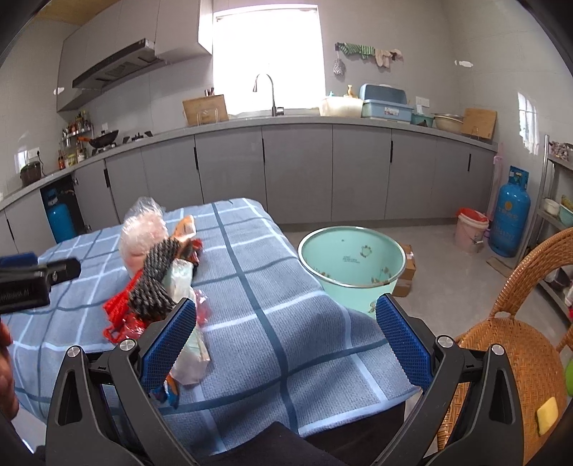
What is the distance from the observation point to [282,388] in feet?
0.72

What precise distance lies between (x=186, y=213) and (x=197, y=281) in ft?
1.12

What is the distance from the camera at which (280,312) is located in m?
0.28

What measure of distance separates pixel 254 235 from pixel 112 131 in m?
1.88

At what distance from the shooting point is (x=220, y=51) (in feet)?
4.40

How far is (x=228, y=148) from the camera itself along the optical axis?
123.9 centimetres

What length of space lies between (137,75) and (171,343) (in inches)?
93.98

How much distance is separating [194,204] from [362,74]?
172.8 centimetres

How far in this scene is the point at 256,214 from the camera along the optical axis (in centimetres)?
58.7

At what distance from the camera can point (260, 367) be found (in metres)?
0.21

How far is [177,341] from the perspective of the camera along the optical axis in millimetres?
87

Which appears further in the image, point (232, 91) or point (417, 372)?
point (232, 91)

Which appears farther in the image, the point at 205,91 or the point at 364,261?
the point at 205,91

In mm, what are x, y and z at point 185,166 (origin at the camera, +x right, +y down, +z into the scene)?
(-628, -440, 1274)

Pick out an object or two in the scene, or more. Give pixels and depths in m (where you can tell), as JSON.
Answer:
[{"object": "wicker chair", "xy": [519, 344]}, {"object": "blue gas cylinder", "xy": [509, 219]}, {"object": "yellow sponge", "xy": [546, 410]}, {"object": "small bucket", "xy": [471, 229], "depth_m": 1.063}, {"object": "mint green bin", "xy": [353, 265], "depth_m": 0.532}]

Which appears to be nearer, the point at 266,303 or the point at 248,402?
the point at 248,402

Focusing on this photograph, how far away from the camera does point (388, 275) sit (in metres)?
0.45

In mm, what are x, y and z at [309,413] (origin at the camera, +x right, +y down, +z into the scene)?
(29, 204, 192)
